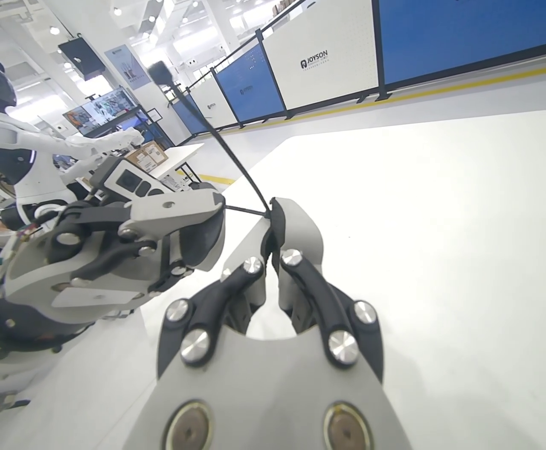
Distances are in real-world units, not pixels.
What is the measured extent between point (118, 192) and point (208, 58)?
17.875ft

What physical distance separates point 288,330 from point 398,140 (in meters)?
0.381

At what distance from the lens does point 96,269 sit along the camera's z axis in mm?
102

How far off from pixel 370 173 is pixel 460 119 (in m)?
0.192

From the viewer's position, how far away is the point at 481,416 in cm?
12.0

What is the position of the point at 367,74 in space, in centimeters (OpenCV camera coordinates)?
(83.8, -140.4, 193.9)

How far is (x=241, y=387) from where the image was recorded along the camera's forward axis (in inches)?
1.95

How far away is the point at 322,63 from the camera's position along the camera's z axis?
6.883 feet

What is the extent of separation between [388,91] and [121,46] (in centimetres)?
412.5

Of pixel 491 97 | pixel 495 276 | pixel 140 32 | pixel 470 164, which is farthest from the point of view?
pixel 140 32

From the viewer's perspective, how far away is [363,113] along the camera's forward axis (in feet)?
6.477

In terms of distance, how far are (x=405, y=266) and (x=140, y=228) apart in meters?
0.237

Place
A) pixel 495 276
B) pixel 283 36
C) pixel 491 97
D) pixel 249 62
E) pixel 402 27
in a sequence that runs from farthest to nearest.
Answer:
pixel 249 62 → pixel 283 36 → pixel 402 27 → pixel 491 97 → pixel 495 276

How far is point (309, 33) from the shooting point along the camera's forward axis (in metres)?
1.973

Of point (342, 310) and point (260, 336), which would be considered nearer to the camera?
point (342, 310)

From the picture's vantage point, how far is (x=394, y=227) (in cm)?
24.3

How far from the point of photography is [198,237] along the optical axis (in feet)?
0.378

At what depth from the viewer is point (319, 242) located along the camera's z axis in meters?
0.101

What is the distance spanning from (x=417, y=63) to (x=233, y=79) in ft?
7.976

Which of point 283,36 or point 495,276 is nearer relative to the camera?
point 495,276

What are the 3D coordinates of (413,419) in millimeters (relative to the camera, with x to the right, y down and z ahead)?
(89, 143, 131)

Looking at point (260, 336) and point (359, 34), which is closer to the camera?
point (260, 336)

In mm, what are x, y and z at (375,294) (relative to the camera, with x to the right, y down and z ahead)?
(94, 86, 197)
